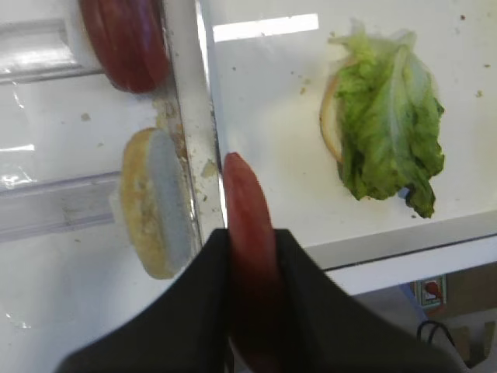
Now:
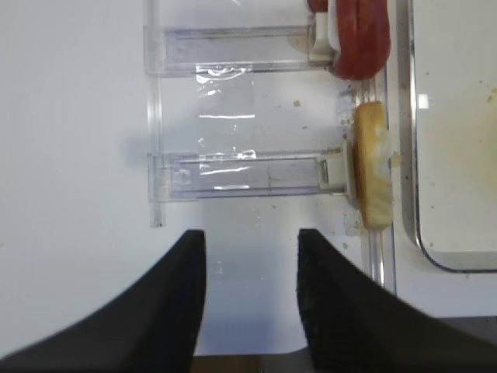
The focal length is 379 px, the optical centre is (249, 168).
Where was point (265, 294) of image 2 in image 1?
[84, 334]
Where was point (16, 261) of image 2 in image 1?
out of view
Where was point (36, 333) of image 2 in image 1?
out of view
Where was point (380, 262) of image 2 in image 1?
hidden
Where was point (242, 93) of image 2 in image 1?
[9, 111]
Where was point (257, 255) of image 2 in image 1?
[67, 297]
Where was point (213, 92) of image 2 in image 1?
out of view
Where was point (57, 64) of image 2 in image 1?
out of view
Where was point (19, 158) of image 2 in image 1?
out of view
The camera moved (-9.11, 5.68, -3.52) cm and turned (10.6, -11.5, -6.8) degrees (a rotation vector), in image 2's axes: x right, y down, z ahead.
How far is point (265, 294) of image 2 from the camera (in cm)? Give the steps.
Match in image 1: (84, 334)
Lens distortion: small
With the camera's turn undone = (84, 334) rotated by (-10.6, 11.5, 6.8) degrees = (134, 392)
Shift in x = 134 - 265 = -131 px
Pixels from centre = 134 - 249 = -115 px
Depth = (focal length · move right - pixels from centre · move ahead) / shift = (379 · (-9.11) - (-115) · (-3.52)) / (-131) = (-3452.69 - 404.8) / (-131) = -3857.49 / (-131) = 29.4 cm
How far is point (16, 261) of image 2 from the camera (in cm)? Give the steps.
Match in image 1: out of view, so can't triangulate
Depth by eye ≈ 30.6 cm
